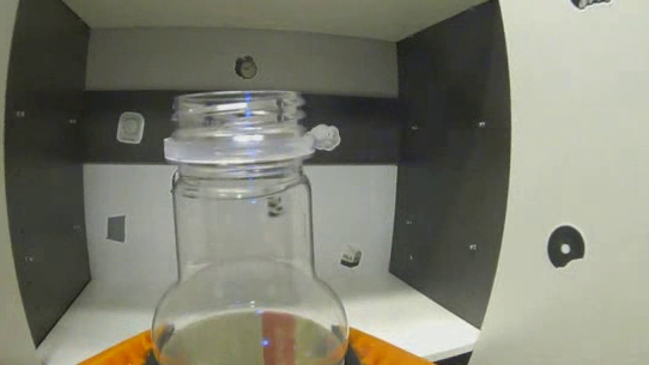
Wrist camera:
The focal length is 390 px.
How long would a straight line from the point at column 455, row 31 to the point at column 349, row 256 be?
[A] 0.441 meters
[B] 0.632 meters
A

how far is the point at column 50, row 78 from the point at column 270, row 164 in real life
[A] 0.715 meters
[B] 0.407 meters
B

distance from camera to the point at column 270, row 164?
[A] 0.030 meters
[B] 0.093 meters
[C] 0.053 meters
B

